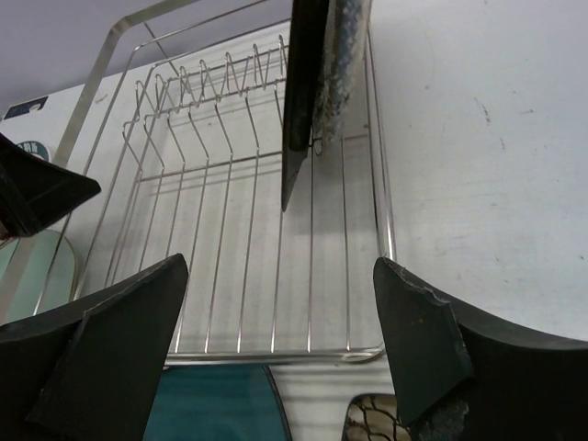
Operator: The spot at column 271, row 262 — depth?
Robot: about 34.0 centimetres
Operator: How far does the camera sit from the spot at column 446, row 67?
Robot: about 37.4 centimetres
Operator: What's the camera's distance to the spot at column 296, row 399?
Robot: about 27.7 centimetres
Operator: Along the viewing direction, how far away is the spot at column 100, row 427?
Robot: about 8.7 centimetres
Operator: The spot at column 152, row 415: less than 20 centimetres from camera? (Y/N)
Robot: N
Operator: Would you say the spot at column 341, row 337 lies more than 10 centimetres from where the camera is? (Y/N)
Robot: Y
